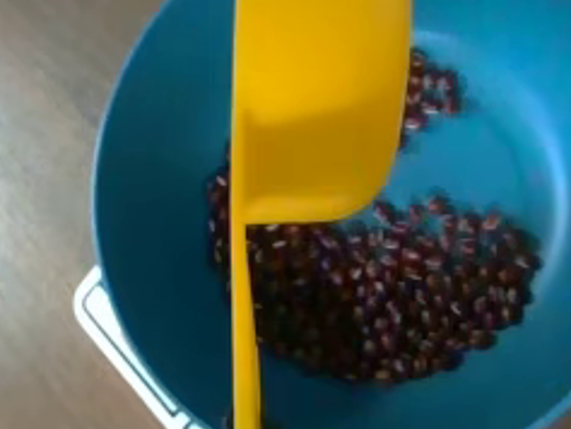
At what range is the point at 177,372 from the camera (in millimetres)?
246

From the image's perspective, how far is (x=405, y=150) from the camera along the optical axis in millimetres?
281

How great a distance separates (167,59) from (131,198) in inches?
1.90

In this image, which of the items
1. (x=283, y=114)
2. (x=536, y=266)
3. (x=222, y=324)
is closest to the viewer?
(x=283, y=114)

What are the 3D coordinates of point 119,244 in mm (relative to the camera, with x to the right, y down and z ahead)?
(-56, 10, 260)

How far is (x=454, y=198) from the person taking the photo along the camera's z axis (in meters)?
0.28

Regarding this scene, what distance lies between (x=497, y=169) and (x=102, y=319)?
180mm

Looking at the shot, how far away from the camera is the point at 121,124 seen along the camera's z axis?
259mm

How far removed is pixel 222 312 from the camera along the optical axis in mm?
289

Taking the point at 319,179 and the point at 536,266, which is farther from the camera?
the point at 536,266

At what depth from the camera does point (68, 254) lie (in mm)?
369

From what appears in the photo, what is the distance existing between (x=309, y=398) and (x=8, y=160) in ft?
0.68

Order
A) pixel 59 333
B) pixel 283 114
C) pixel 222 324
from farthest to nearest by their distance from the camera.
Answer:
pixel 59 333, pixel 222 324, pixel 283 114

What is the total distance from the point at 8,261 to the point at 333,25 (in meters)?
0.29

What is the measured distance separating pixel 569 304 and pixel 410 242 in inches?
2.31

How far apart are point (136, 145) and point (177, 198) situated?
0.03 metres

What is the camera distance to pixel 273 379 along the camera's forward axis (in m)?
0.28

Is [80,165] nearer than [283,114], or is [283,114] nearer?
[283,114]

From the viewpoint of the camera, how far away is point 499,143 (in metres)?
0.27

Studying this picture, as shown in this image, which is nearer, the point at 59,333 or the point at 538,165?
the point at 538,165

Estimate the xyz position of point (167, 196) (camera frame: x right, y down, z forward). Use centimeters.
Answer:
(-4.3, -0.6, 28.4)

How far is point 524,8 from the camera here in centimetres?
23.8

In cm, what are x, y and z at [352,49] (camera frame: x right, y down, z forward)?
(1.1, -2.7, 13.1)
